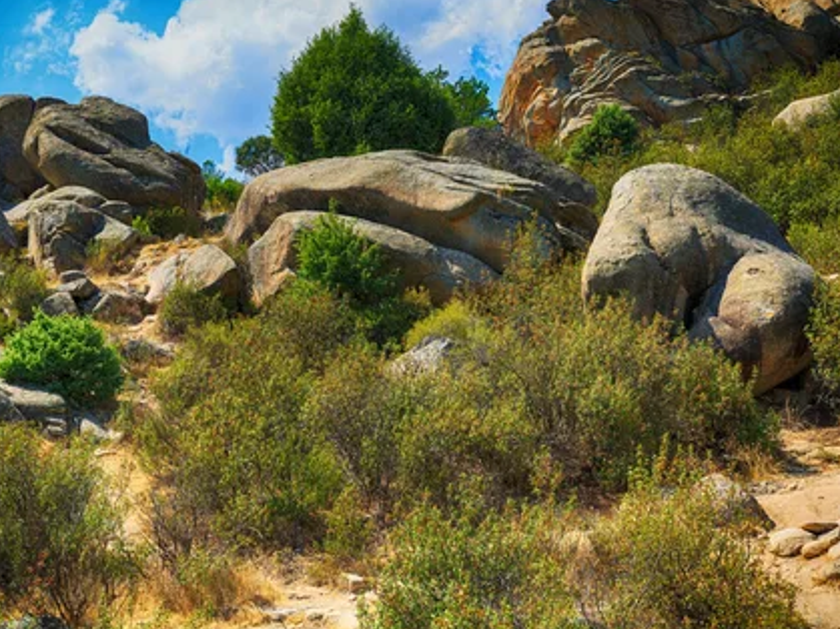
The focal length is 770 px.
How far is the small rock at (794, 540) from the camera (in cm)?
599.6
